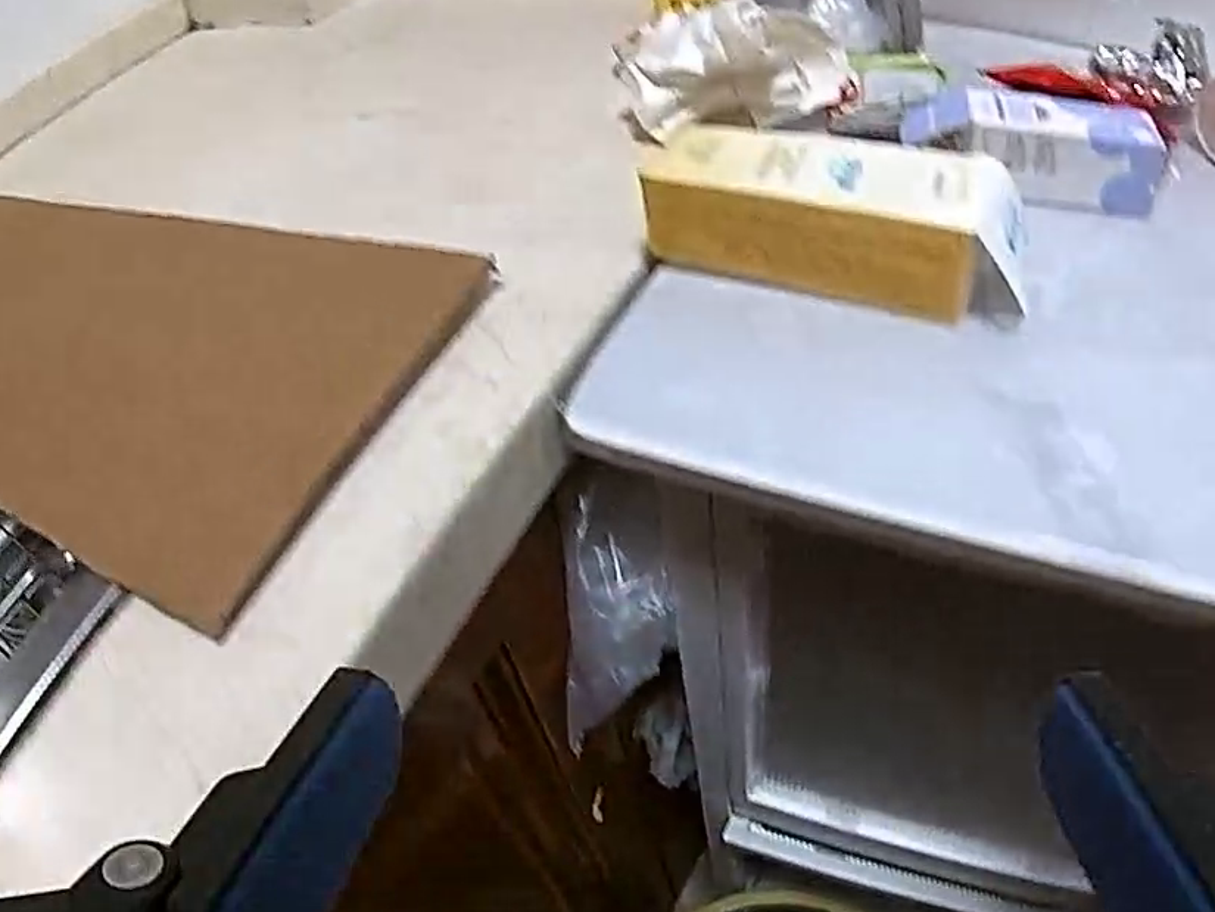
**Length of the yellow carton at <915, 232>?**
Maybe 13.6 cm.

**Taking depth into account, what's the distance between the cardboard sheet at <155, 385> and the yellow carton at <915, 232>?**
They're about 28.1 cm apart.

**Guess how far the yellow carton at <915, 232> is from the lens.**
Depth: 29.3 cm.

